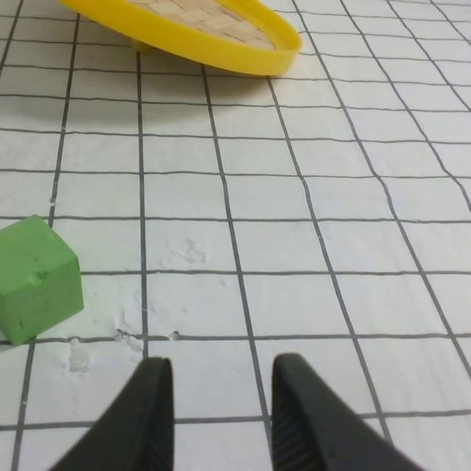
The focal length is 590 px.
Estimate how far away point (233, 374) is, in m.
0.251
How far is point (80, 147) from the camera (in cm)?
35.8
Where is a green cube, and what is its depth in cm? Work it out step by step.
Pixel: (24, 278)
Endpoints: (0, 229), (54, 325)
Size in the image = sqrt((54 - 0)^2 + (325 - 229)^2) = 110 px
True size: about 4.6 cm
Depth = focal length * true size / size in the image = 590 * 4.6 / 110 = 24.7 cm
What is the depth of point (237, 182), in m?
0.347
